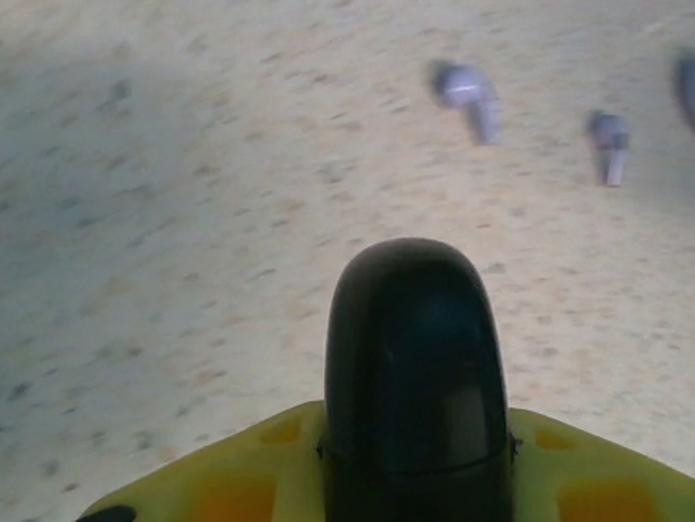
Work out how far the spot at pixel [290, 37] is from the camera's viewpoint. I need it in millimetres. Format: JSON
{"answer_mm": 197}
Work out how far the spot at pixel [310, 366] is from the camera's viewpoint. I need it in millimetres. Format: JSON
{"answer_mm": 181}
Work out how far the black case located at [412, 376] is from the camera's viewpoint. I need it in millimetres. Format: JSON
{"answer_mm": 66}
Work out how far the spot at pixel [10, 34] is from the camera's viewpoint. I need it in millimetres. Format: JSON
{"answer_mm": 157}
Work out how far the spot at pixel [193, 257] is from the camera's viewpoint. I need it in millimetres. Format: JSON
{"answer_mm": 170}
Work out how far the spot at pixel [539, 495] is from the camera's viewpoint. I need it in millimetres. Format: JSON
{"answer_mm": 68}
